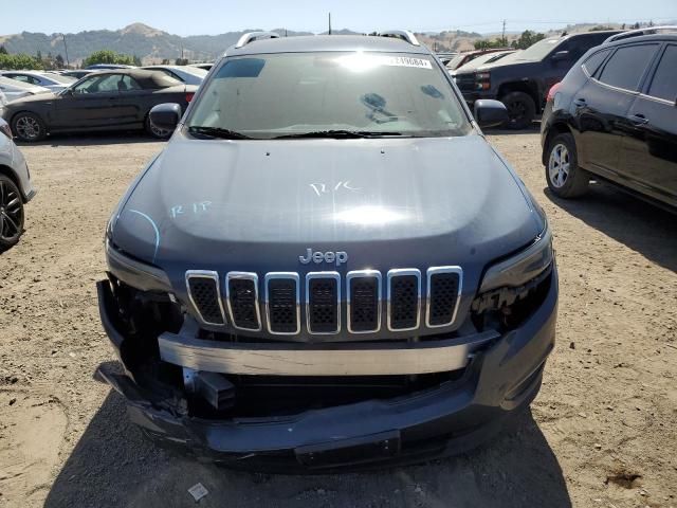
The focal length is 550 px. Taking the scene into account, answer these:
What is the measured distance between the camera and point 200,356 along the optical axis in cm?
203

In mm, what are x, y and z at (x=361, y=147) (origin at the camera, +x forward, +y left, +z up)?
(2834, -118, 550)

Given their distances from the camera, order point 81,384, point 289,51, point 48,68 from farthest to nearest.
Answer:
point 48,68 → point 289,51 → point 81,384

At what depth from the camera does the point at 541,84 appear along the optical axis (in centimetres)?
1132

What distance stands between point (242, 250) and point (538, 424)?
177 cm

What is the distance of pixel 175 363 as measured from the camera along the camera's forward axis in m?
2.10

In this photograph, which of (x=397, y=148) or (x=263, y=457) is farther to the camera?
(x=397, y=148)

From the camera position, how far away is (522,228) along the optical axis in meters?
2.24

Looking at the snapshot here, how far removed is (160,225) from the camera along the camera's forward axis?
223cm

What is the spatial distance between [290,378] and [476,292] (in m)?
0.79

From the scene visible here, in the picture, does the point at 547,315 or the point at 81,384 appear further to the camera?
the point at 81,384

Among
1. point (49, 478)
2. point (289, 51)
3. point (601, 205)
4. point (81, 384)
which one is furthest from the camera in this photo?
point (601, 205)

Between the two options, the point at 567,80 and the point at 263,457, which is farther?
the point at 567,80

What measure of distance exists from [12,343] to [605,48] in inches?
245

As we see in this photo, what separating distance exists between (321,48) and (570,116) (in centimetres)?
352

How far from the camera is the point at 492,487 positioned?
236 centimetres

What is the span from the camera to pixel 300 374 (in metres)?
2.02

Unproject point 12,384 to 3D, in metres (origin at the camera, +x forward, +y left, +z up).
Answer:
(3.11, 1.85, -0.74)

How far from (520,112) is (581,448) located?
10.2m

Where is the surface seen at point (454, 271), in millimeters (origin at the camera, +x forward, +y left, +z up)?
(1963, -415, -63)

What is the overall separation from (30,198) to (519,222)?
4.96 m

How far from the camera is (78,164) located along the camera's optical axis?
911 centimetres

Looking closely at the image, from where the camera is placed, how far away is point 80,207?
646 cm
